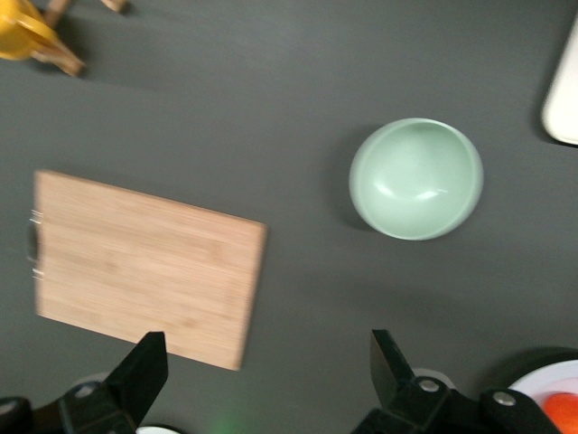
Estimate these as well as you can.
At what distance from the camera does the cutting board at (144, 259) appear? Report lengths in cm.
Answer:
50.3 centimetres
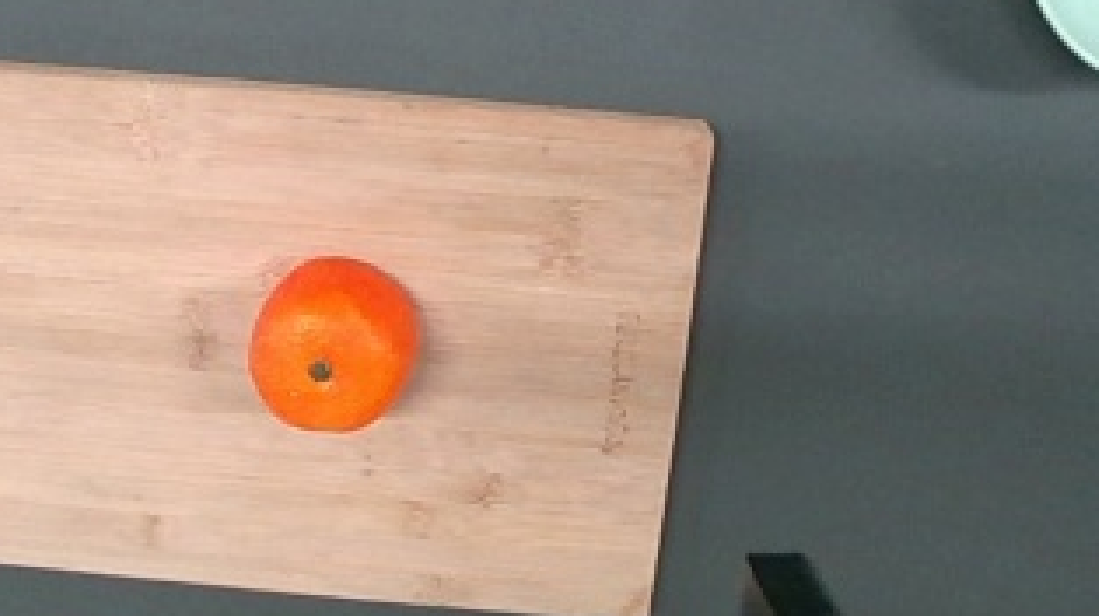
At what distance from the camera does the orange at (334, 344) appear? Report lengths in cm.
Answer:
53.4 centimetres
